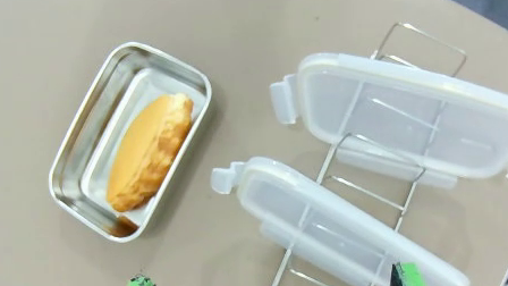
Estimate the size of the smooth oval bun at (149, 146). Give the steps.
Physical size ≈ 13.7 cm
Opposite edges: (118, 210), (175, 94)
Apparent size = √((175 - 118)² + (210 - 94)²) = 129 px
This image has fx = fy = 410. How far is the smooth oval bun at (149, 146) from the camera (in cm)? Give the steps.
Distance from the camera = focal length × physical size / apparent size = 410 × 13.7 / 129 = 43.5 cm
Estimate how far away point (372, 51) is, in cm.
43.8
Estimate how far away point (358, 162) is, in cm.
42.1
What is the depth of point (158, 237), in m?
0.44
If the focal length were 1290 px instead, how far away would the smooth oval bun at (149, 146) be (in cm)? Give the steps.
Distance from the camera = focal length × physical size / apparent size = 1290 × 13.7 / 129 = 137.0 cm
